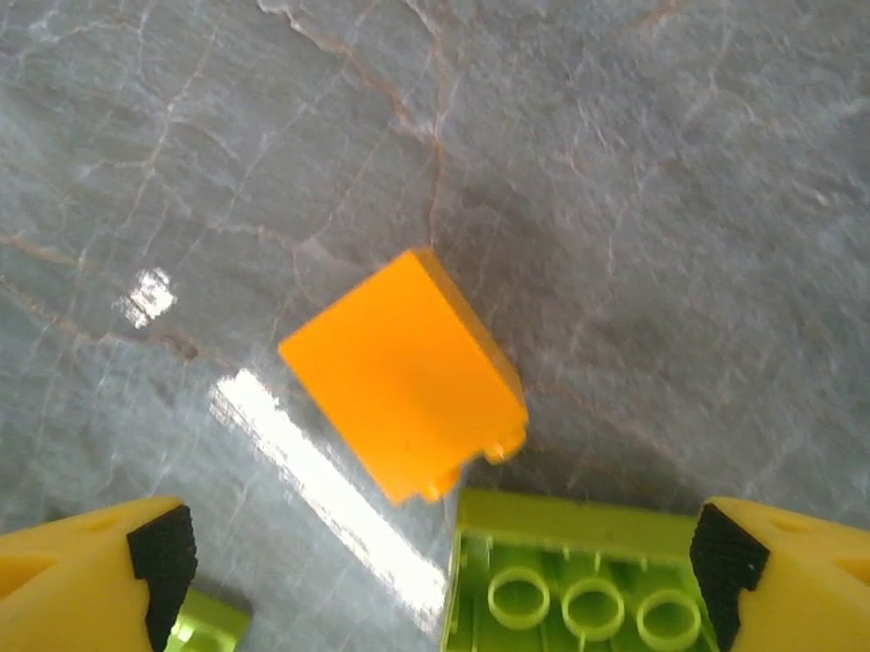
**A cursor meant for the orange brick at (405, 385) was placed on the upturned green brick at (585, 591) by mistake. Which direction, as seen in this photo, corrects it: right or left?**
left

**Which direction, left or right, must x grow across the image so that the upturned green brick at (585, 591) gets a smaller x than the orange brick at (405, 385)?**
left

